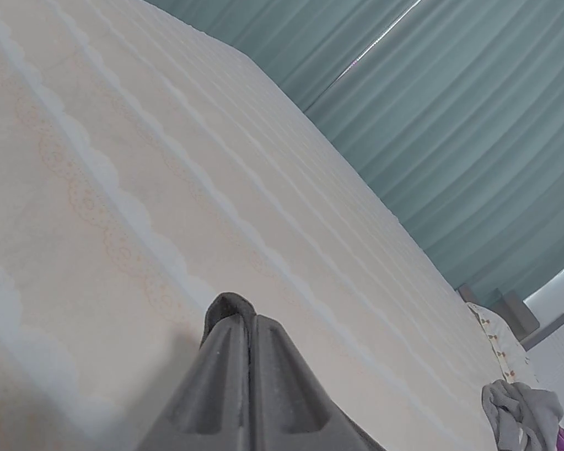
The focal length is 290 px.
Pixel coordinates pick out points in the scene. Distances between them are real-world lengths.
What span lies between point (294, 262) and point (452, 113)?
1.413 m

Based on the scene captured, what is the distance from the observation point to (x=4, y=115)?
0.305 feet

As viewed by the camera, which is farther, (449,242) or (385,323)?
(449,242)

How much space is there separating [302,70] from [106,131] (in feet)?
4.529

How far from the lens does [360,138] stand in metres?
1.368

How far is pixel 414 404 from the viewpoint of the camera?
0.240m

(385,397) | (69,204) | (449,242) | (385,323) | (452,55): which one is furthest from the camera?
(449,242)

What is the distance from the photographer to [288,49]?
1281 mm

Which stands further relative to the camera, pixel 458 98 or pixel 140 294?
pixel 458 98

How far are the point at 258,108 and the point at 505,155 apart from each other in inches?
55.34

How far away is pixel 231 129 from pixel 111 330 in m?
0.267

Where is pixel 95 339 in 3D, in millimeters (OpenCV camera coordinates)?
(-65, 43, 88)

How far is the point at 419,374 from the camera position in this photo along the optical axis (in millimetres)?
293

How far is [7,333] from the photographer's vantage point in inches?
2.52

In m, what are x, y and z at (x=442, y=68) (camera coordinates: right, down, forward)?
(0.799, -0.724, 1.162)

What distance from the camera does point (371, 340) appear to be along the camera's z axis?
25.6cm

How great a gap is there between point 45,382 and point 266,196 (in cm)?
22.9

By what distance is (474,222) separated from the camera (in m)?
1.401

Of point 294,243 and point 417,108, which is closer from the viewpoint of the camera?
point 294,243

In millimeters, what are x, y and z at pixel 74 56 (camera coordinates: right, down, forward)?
(-158, -124, 158)

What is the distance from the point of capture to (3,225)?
0.253 feet

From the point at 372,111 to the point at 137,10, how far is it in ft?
3.929

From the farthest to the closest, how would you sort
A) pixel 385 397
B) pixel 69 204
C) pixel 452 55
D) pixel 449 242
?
pixel 449 242
pixel 452 55
pixel 385 397
pixel 69 204
